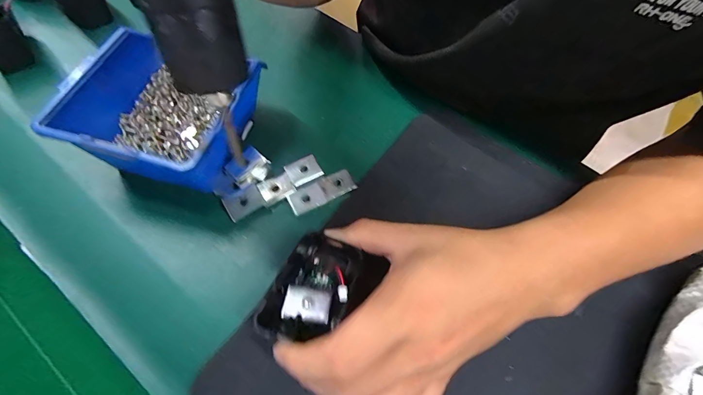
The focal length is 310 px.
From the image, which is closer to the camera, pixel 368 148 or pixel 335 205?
pixel 335 205

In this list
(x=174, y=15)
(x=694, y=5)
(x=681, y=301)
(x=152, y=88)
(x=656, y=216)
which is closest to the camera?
(x=174, y=15)

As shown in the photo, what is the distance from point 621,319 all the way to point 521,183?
0.383ft

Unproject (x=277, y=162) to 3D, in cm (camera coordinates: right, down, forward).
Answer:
(-6.1, -2.9, 26.1)

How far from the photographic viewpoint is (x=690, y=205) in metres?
0.188

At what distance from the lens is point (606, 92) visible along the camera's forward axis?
22.1cm

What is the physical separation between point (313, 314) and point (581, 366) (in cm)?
18.0

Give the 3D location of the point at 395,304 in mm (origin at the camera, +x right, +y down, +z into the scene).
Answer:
(21, 51, 151)

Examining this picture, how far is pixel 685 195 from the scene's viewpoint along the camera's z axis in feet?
0.620

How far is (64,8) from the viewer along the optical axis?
0.329m

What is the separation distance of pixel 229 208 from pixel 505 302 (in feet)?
0.640

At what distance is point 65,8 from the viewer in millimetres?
329

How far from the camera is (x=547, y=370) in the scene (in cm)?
20.5

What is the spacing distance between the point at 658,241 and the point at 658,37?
0.116m

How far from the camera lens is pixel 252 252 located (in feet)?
0.766

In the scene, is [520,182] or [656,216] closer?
[656,216]

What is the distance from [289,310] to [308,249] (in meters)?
0.041

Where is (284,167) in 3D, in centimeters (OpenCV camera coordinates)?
(-5.5, -2.5, 26.0)

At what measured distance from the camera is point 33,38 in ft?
1.033

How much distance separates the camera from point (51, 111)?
0.203 m

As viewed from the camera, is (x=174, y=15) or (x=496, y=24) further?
(x=496, y=24)

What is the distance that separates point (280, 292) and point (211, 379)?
6.5cm

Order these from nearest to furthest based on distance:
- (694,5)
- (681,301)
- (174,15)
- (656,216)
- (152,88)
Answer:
(174,15), (694,5), (656,216), (681,301), (152,88)
